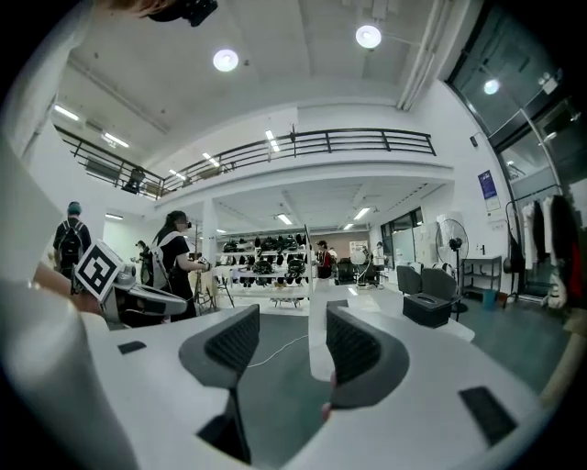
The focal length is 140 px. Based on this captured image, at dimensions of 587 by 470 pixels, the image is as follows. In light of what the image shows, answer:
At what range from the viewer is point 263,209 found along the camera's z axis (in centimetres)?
422.6

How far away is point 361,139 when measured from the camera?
7.820 ft

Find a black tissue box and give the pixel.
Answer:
(426, 307)

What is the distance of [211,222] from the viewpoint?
265.5 cm

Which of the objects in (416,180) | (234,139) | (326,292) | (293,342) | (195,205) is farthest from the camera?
(234,139)

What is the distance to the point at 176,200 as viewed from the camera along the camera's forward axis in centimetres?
290.9

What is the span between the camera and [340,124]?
2.569 m

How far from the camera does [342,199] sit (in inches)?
146.73

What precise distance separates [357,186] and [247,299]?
398.5 centimetres

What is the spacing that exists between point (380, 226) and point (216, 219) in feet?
17.701

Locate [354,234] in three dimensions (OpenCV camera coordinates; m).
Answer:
(2.585, -0.186, 5.478)

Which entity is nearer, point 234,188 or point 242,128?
point 234,188

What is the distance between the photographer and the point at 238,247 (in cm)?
266.2

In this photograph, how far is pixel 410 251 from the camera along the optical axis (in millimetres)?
3715

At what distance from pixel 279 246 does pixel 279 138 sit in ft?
7.770

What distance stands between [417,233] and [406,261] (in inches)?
61.33

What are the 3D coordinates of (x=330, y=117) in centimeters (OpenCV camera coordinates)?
(91.6, -290.6, 262.3)
